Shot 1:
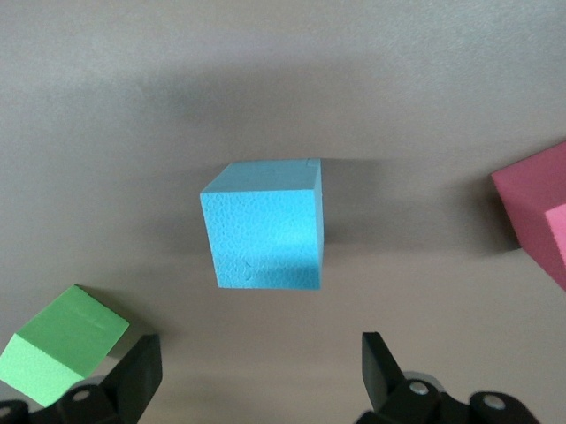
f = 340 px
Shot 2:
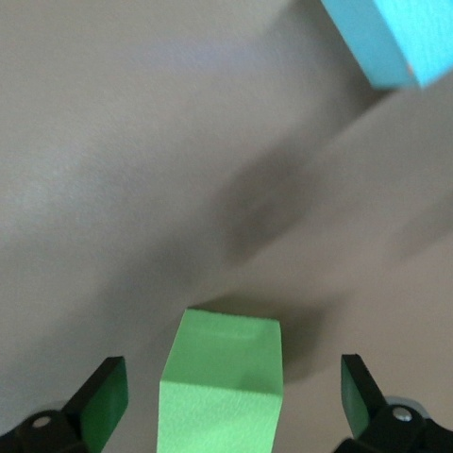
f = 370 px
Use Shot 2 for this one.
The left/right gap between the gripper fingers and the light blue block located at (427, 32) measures 6.3 cm to the right.
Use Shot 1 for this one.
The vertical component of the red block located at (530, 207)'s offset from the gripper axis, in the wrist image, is 6.2 cm up.
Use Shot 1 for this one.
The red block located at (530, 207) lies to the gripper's right.
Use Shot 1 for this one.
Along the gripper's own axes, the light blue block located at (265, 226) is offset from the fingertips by 0.1 cm to the right, 5.2 cm up and 1.4 cm forward.
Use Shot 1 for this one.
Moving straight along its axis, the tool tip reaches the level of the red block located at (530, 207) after 0.9 cm.
